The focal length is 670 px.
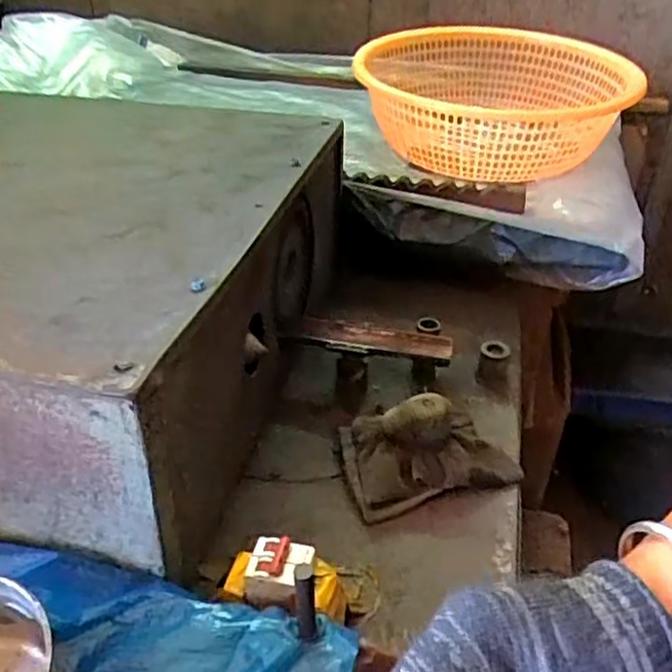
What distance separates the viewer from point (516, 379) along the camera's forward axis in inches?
30.99

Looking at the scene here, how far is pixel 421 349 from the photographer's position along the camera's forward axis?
72.1 centimetres

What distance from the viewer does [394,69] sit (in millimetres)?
1148

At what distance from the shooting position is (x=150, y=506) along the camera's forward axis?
454mm

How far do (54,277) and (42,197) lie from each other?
0.157 m

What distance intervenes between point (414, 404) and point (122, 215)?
0.314 m

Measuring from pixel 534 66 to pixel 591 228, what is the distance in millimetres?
405

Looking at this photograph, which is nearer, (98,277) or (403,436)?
(98,277)

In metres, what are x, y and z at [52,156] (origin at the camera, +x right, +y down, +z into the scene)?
(-0.287, -0.181, 0.681)

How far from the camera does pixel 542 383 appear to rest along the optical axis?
4.045ft

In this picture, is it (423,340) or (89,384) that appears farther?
(423,340)

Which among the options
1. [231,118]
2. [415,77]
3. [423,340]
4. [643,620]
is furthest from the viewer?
[415,77]

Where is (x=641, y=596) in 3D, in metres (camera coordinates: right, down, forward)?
(0.125, 0.107, 0.275)

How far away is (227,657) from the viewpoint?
42.5cm

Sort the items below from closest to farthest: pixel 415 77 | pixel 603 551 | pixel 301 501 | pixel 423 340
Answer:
pixel 301 501, pixel 423 340, pixel 415 77, pixel 603 551

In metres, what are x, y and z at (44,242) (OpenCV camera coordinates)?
(-0.237, -0.075, 0.547)

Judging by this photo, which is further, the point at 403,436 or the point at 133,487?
the point at 403,436

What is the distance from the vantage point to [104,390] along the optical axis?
15.99 inches

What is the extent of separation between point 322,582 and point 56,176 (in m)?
0.447

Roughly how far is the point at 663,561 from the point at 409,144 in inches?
30.69

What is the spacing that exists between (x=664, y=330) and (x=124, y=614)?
138.0cm

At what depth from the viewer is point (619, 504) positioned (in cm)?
140.5

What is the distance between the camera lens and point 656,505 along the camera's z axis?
1397 millimetres
